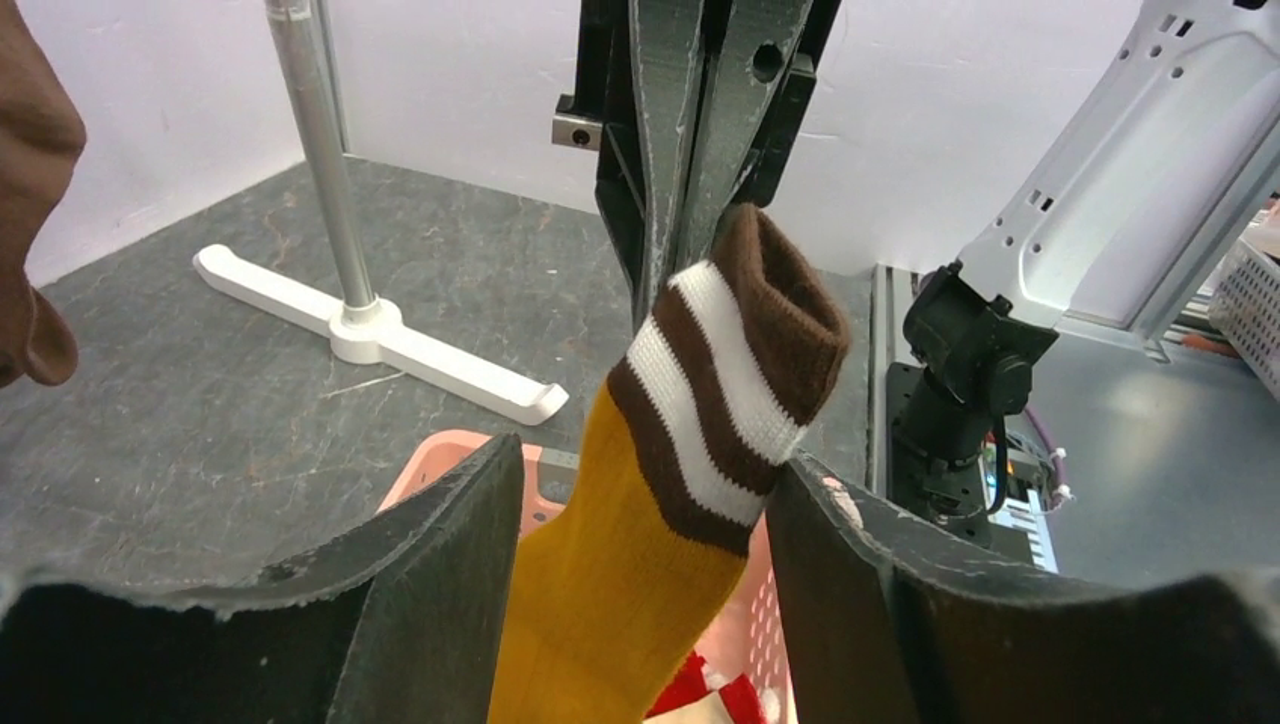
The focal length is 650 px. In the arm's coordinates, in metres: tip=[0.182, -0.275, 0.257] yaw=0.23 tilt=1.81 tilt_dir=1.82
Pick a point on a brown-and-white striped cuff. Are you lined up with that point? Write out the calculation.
Brown-and-white striped cuff: pixel (722, 380)
Going straight down, the gripper lands at: (641, 445)
Gap right in the image ≈ 0.012 m
Gap up in the image ≈ -0.013 m (as if seen from straight overhead; perspective puts the point's pixel above the landing spot)
Image right, in the arm's axes = (cos(yaw), sin(yaw)) = (cos(0.23), sin(0.23)) = (0.974, 0.228)
Image up, in the arm's axes = (-sin(yaw), cos(yaw)) = (-0.228, 0.974)
Move = gap right * image right + gap up * image up = 0.012 * (0.974, 0.228) + (-0.013) * (-0.228, 0.974) = (0.015, -0.010) m
Goal = tip + move = (0.182, -0.275) + (0.015, -0.010) = (0.197, -0.285) m
Distance to move = sqrt(0.015^2 + (-0.010)^2) = 0.018 m
Lined up (within 0.02 m)? 0.018 < 0.02, so yes
